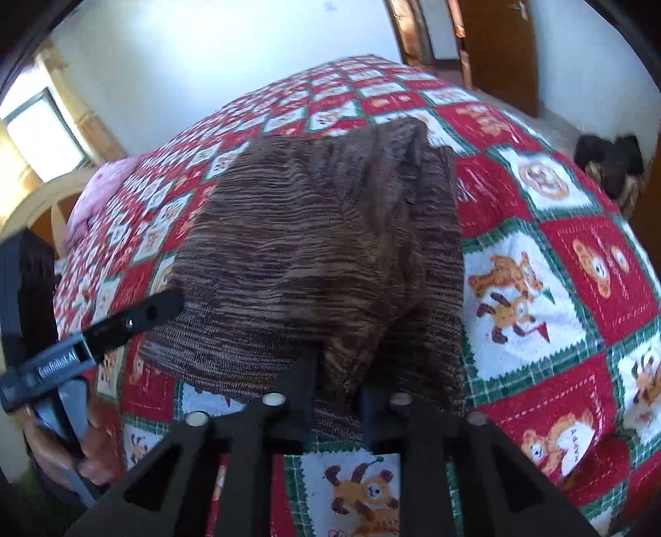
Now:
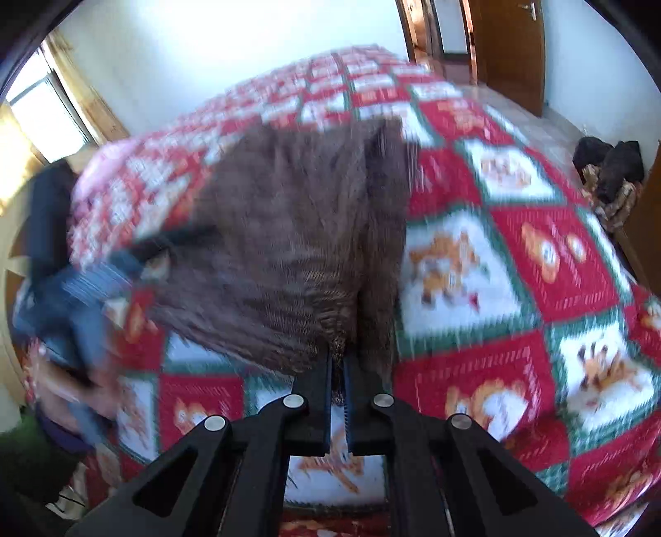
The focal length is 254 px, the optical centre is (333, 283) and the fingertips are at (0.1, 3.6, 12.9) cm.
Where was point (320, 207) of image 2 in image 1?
[351, 220]
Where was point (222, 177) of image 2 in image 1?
[229, 192]
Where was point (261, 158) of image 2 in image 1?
[273, 170]
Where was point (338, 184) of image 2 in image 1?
[371, 195]
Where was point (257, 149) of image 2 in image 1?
[267, 161]
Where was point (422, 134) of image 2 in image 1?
[450, 141]
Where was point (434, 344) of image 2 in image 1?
[509, 382]
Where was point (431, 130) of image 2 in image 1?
[457, 136]
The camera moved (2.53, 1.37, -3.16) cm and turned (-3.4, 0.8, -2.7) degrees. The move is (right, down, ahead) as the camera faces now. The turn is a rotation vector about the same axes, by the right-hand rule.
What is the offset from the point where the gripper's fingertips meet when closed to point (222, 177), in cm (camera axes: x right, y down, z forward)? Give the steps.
In image 1: (229, 192)
Lens distortion: too large to triangulate
Depth ≈ 23.8 cm
Right of the camera ≈ -12.0 cm
Down from the camera ≈ -11.5 cm
Offset = (right, down, depth) - fingertips = (-12.0, -11.5, 23.8) - (0.1, 3.6, 12.9) = (-12.1, -15.1, 10.9) cm
Between the fingers? no
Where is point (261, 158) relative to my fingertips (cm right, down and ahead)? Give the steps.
In image 1: (273, 170)
Lens distortion: too large to triangulate
Depth ≈ 23.4 cm
Right of the camera ≈ -7.5 cm
Down from the camera ≈ -13.1 cm
Offset = (right, down, depth) - fingertips = (-7.5, -13.1, 23.4) - (0.1, 3.6, 12.9) = (-7.6, -16.7, 10.5) cm
Between the fingers? no
